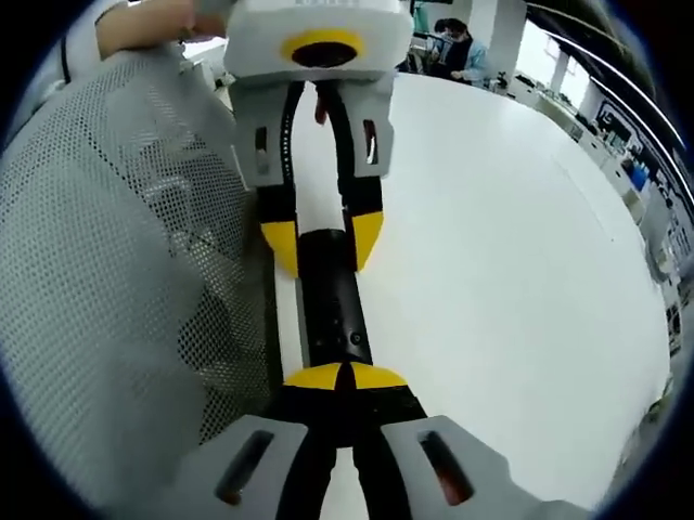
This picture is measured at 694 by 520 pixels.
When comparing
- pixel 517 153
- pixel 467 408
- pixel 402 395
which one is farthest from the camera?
pixel 517 153

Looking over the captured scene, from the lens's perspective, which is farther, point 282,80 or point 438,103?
point 438,103

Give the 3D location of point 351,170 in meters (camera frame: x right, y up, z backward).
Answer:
(0.004, 0.055, -0.133)

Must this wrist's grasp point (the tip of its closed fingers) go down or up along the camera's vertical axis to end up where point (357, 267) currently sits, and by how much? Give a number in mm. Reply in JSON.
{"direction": "up", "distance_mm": 50}

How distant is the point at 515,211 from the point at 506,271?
0.327 feet

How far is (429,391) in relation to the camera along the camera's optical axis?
133 millimetres

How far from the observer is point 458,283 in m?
0.18

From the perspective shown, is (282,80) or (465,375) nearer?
(282,80)

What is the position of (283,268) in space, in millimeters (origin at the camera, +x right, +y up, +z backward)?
(-50, -6, -178)

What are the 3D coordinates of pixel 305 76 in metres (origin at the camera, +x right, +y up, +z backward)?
(-0.020, 0.090, -0.084)

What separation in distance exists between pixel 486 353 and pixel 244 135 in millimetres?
223

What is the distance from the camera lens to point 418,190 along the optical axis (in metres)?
0.23

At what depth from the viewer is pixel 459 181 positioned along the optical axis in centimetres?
24.3

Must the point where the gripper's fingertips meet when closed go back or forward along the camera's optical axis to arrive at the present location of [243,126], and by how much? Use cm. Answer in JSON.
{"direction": "back", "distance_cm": 2.7}

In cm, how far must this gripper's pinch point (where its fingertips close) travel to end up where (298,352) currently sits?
4.9

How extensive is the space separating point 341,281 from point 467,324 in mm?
107

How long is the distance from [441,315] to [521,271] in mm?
109

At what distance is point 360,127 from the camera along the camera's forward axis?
11.5 cm

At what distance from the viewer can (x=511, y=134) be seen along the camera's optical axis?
34.9cm

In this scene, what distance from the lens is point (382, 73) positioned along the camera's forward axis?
8.4cm

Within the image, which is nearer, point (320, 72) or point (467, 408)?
point (320, 72)

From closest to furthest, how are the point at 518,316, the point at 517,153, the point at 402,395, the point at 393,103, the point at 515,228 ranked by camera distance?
the point at 402,395
the point at 518,316
the point at 515,228
the point at 517,153
the point at 393,103

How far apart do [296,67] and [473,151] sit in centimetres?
31.7

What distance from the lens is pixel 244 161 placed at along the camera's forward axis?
11.3cm

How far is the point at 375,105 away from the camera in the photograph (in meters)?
0.11

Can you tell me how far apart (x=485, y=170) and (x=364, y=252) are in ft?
0.79

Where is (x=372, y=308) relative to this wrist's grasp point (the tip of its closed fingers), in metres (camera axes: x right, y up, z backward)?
(0.009, 0.020, -0.039)
